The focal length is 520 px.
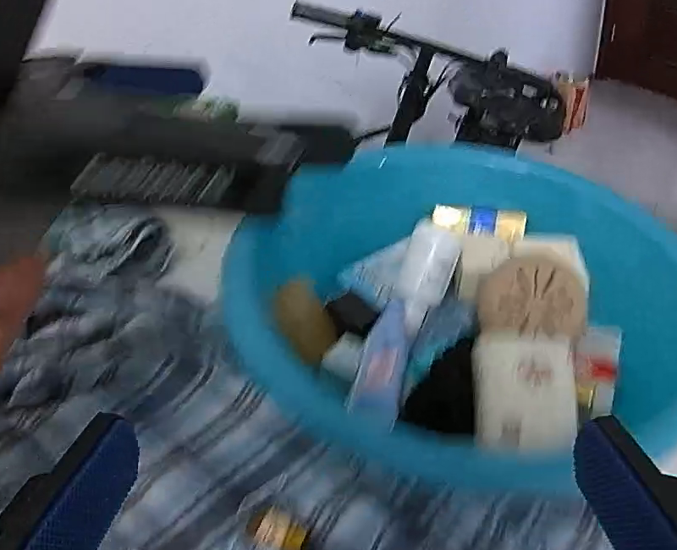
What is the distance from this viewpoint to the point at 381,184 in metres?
0.453

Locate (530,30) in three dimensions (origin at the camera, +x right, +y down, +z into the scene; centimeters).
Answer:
(91.1, -116.6, 216.9)

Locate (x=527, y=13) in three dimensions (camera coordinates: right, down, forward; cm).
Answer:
(86.8, -120.6, 207.2)

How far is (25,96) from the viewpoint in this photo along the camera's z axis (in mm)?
103

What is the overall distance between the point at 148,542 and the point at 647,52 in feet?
13.595

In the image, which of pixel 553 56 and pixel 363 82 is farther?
pixel 553 56

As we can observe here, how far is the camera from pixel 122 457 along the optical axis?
9.9 centimetres

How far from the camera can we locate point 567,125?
260.0 centimetres

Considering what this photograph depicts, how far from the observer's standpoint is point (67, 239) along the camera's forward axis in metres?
0.465

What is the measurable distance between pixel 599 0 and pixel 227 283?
12.720 ft

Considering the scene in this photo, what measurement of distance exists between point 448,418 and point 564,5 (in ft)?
9.779

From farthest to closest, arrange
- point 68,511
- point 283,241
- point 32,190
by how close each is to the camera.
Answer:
point 283,241 > point 32,190 > point 68,511

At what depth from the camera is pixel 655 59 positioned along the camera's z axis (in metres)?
3.100

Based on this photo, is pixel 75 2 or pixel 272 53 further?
pixel 272 53

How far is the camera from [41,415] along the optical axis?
31.7cm

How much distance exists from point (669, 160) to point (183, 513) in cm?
302.5

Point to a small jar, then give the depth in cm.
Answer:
[279, 532], 26.3 cm

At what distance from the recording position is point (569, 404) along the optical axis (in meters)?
0.260
